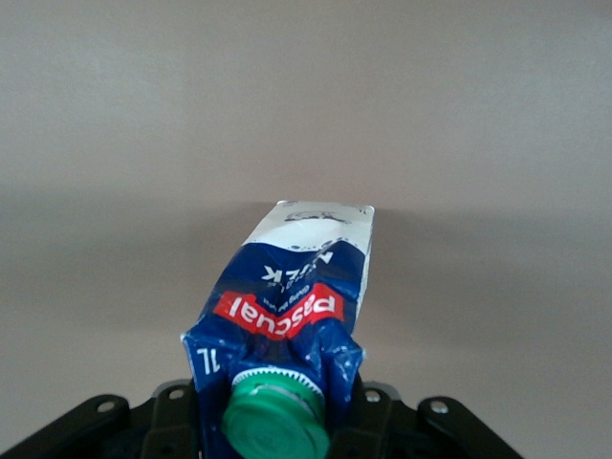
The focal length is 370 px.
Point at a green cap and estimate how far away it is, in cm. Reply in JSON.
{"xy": [273, 418], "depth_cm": 10.3}
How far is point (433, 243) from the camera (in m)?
0.353
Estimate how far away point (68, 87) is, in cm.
32.6
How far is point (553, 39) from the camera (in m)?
0.310
